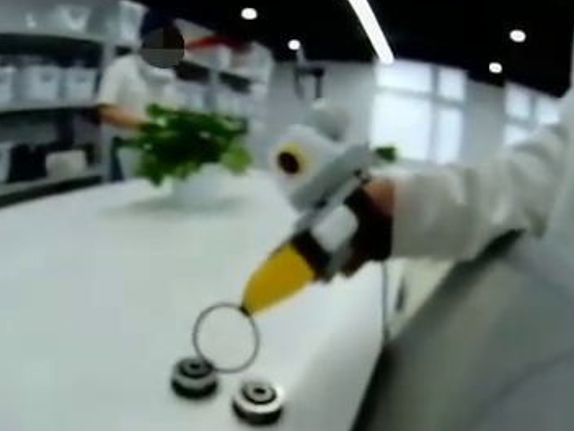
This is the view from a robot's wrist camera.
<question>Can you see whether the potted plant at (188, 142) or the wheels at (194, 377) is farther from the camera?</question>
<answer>The potted plant, it's more distant.</answer>
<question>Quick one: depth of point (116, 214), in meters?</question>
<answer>Around 0.840 meters.</answer>
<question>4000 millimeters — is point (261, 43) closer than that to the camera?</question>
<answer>nope</answer>
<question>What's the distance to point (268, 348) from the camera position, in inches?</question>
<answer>Close to 13.6 inches.</answer>
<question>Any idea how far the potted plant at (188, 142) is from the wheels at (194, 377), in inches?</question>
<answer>Around 28.7 inches.</answer>
